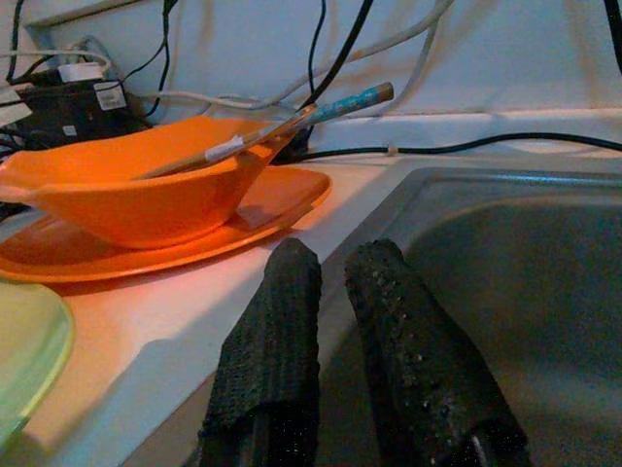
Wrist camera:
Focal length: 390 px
camera range to the spot at pixel x=177, y=274: 23 cm
more remote of the spot at pixel x=542, y=33 and the spot at pixel x=131, y=244: the spot at pixel x=542, y=33
estimated depth of the spot at pixel x=333, y=50: 40 cm
estimated depth of the spot at pixel x=186, y=95: 52 cm
the spot at pixel x=526, y=188 observed depth: 29 cm
line length the spot at pixel x=177, y=274 to the spot at pixel x=526, y=188: 25 cm
the spot at pixel x=595, y=407 depth value: 30 cm
the spot at pixel x=333, y=50 to the spot at pixel x=131, y=244 straight line: 28 cm
